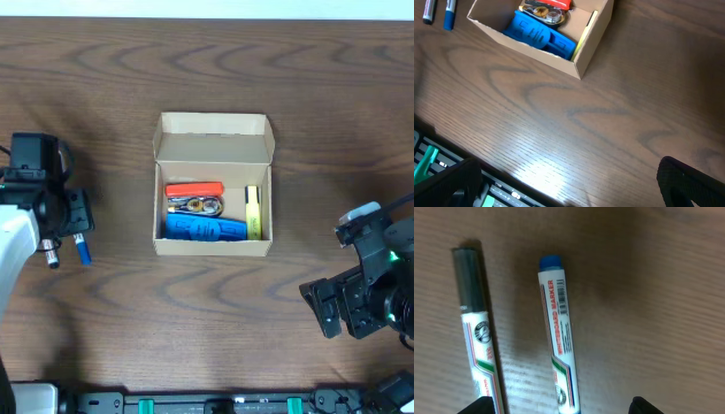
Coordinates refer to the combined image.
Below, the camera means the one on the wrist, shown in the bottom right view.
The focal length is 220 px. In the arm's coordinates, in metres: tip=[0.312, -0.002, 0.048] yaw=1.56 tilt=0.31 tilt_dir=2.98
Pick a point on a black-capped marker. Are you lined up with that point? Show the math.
Black-capped marker: at (479, 350)
Where the gripper would land: (555, 373)
Error right in the picture ≈ -0.046 m
Error up in the picture ≈ 0.015 m
Picture right, in the arm's axes = (cos(yaw), sin(yaw)) = (cos(1.56), sin(1.56)) = (0.011, 1.000)
Picture up, in the arm's axes = (-sin(yaw), cos(yaw)) = (-1.000, 0.011)
Move = error right × picture right + error up × picture up = -0.046 × (0.011, 1.000) + 0.015 × (-1.000, 0.011) = (-0.016, -0.046) m
New position = tip + move = (0.312, -0.002) + (-0.016, -0.046) = (0.296, -0.048) m
Distance to move = √((-0.016)² + (-0.046)²) = 0.049 m
Lined up (within 0.02 m)? 0.049 ≥ 0.02, so no
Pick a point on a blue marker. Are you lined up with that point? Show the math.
Blue marker: at (559, 343)
Where the gripper would land: (555, 373)
Error right in the picture ≈ 0.003 m
Error up in the picture ≈ 0.019 m
Picture right, in the arm's axes = (cos(yaw), sin(yaw)) = (cos(1.56), sin(1.56)) = (0.011, 1.000)
Picture up, in the arm's axes = (-sin(yaw), cos(yaw)) = (-1.000, 0.011)
Move = error right × picture right + error up × picture up = 0.003 × (0.011, 1.000) + 0.019 × (-1.000, 0.011) = (-0.019, 0.003) m
New position = tip + move = (0.312, -0.002) + (-0.019, 0.003) = (0.293, 0.001) m
Distance to move = √((-0.019)² + 0.003²) = 0.019 m
Lined up (within 0.02 m)? 0.019 < 0.02, so yes
